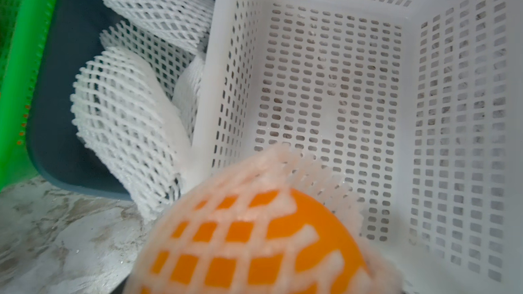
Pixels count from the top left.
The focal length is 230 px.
Measured at the fingertips, my distance to the blue bin at (68,164) is 21.5 cm.
On the wrist cam picture, the white basket at (372,54) is away from where the fingers aim, vertically, by 4.6 cm up.
The lateral move that lines the hand up with the white basket at (372,54) is 14.6 cm to the right.
The estimated depth of the white basket at (372,54) from the camera is 29.0 cm.
